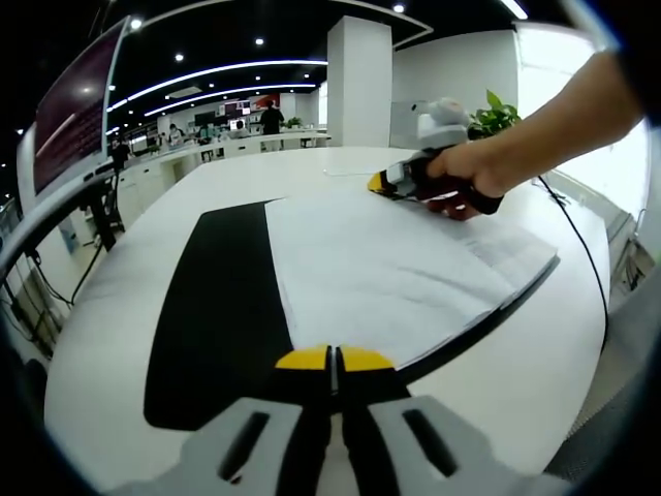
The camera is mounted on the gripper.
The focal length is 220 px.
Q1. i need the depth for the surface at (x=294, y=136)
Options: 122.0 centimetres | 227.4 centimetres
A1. 227.4 centimetres

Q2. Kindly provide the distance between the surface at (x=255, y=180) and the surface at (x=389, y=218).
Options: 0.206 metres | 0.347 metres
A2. 0.347 metres

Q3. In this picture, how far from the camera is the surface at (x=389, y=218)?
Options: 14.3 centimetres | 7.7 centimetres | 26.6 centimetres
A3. 26.6 centimetres

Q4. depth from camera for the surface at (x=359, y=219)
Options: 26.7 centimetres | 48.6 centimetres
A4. 26.7 centimetres

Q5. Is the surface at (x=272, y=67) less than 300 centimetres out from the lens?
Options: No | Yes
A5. No

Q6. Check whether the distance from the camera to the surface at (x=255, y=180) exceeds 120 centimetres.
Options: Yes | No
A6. No

